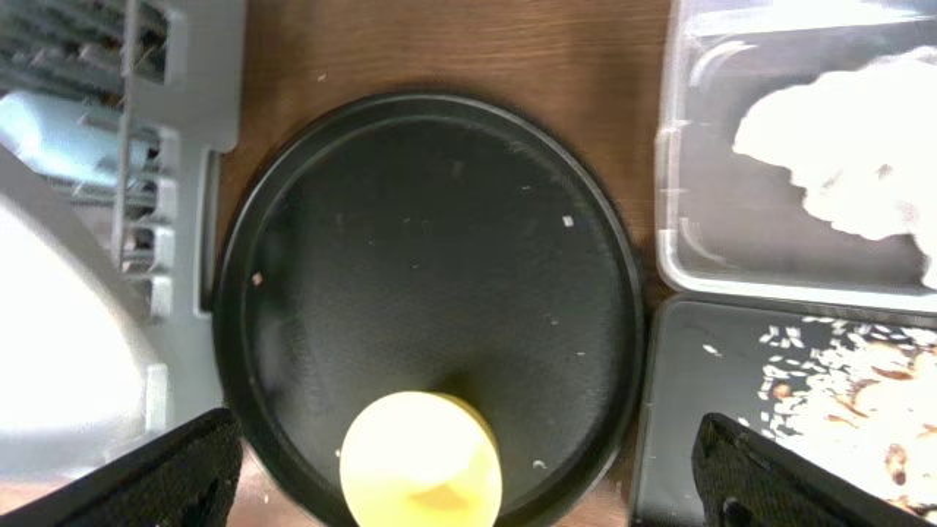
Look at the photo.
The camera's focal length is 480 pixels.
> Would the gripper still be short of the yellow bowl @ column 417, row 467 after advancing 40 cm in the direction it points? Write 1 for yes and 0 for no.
0
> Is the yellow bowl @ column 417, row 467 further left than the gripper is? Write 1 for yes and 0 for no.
1
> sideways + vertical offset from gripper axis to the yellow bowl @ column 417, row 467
left by 3.8 cm, then down by 23.5 cm
